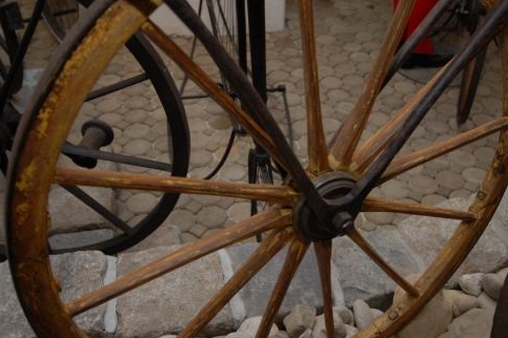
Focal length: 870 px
Q1. How much distance lies between the black bicycle wheel near (478, 62) and the wooden spoke near (175, 185), point to point?
1: 8.58 meters
2: 2.29 meters
3: 1.18 meters
4: 4.43 meters
A1. 3

Q2. Jaw opening for the wooden spoke near (175, 185)?
1: 0.09 meters
2: 0.04 meters
3: 0.01 meters
4: 0.02 meters
A2. 4

Q3. is the granite paving block near (168, 297) thinner than 0.1 meters across
1: Yes
2: No
A3. 2

Q4. the metal wheel hub near (329, 193) how wide
1: 0.21 meters
2: 0.11 meters
A4. 2

Q5. Can you measure the granite paving block near (168, 297) to the white gravel stone near (426, 326)?
1: 0.45 meters
2: 1.41 meters
3: 0.79 meters
A5. 1

